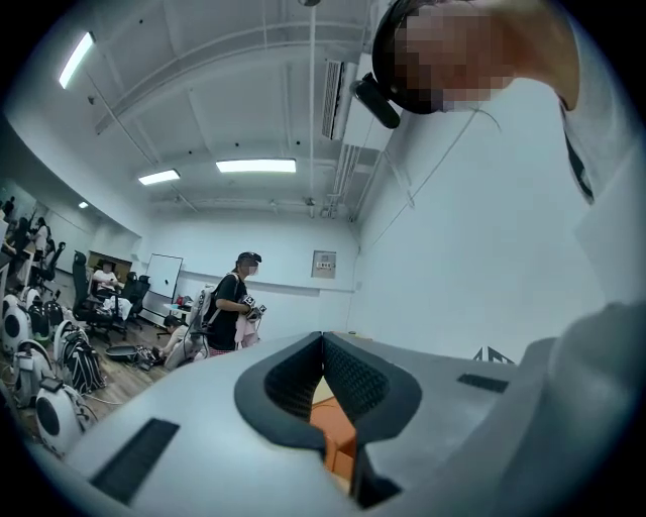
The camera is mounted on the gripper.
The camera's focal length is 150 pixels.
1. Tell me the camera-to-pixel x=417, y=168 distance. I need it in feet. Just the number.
4.2
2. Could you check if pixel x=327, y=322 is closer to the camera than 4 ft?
no
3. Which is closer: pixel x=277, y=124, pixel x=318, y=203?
pixel x=277, y=124
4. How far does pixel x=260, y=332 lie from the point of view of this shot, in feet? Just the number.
8.6
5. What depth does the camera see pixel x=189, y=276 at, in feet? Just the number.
9.1
